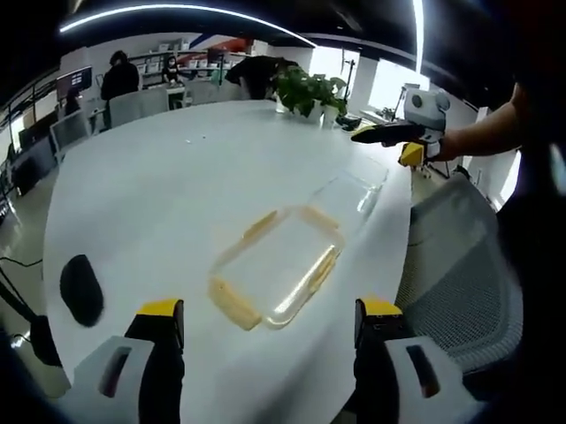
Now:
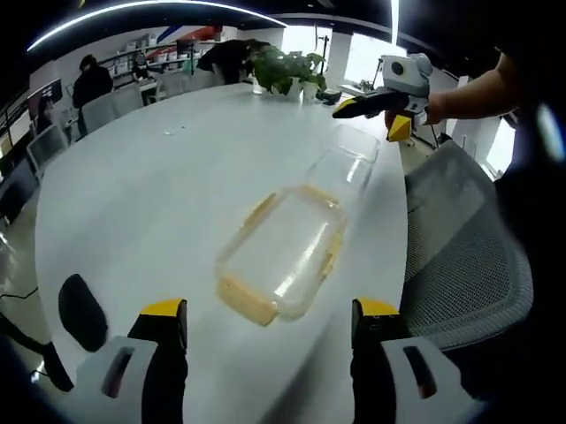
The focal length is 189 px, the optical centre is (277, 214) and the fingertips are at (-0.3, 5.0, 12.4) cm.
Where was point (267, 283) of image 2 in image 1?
[258, 292]
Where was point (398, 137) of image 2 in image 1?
[410, 161]
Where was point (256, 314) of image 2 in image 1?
[242, 318]
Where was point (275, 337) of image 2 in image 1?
[258, 342]
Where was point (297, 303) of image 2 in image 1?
[282, 314]
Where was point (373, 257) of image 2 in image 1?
[364, 282]
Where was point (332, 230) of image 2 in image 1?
[327, 252]
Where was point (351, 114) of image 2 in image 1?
[369, 139]
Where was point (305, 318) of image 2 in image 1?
[288, 328]
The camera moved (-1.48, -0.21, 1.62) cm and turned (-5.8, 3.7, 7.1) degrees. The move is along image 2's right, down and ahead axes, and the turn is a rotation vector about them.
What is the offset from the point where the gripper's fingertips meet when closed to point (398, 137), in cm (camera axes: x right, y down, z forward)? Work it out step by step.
In image 1: (410, 161)
Lens distortion: too large to triangulate
Estimated depth: about 18.2 cm
Right of the camera: about 14.9 cm
Down from the camera: about -9.5 cm
Offset = (right, down, depth) - fingertips = (14.9, -9.5, 18.2) - (-0.3, 5.0, 12.4) = (15.2, -14.5, 5.8) cm
Between the fingers? no
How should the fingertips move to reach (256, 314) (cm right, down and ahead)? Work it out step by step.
In image 1: (242, 318)
Lens distortion: too large to triangulate
Estimated depth: about 15.8 cm
Right of the camera: about -1.9 cm
Down from the camera: about 9.4 cm
Offset = (right, down, depth) - fingertips = (-1.9, 9.4, 15.8) - (-0.3, 5.0, 12.4) = (-1.6, 4.4, 3.4) cm
Between the fingers? no
